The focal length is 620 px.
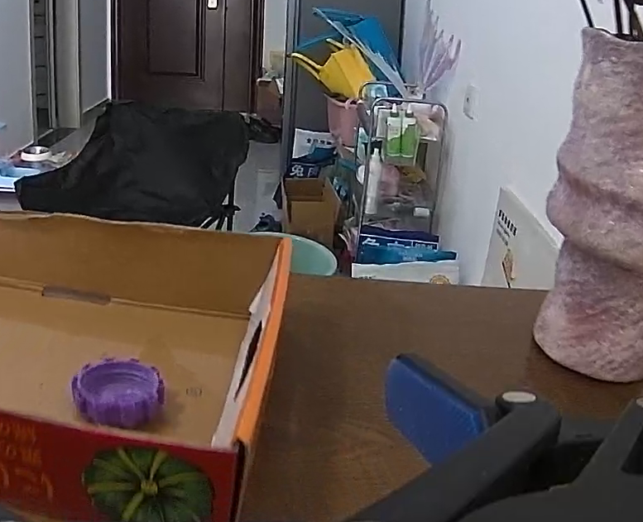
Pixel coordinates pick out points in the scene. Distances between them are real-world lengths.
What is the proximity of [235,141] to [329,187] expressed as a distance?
2.540 feet

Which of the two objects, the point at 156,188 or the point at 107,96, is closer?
the point at 156,188

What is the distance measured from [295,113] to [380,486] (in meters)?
2.733

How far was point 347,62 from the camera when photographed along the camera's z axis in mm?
2456

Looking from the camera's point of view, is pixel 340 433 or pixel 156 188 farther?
pixel 156 188

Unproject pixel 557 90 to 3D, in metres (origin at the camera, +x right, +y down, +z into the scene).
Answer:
(0.482, -0.322, 1.132)

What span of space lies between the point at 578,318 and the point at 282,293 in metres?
0.227

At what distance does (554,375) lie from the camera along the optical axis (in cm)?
43.1

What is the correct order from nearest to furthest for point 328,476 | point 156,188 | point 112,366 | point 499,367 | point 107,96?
point 328,476 < point 112,366 < point 499,367 < point 156,188 < point 107,96

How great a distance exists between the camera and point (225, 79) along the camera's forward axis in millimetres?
4485

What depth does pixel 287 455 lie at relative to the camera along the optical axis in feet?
1.094

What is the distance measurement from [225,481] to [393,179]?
1.760 meters

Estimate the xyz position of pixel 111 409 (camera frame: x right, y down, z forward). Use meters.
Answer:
(-0.112, 0.084, 0.318)

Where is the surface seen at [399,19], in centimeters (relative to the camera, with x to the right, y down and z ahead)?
(40.4, -112.3, 275.5)

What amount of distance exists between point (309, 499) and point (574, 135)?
297mm

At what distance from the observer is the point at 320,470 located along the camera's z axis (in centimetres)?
32.5

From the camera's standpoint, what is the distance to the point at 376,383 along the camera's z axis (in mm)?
406

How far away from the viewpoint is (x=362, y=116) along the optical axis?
2064 mm

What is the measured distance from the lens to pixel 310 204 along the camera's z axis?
220.5 cm

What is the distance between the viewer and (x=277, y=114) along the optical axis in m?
3.999

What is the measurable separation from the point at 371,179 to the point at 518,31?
758 mm

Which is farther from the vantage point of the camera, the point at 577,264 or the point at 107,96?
the point at 107,96

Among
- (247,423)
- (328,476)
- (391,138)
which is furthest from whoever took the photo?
(391,138)
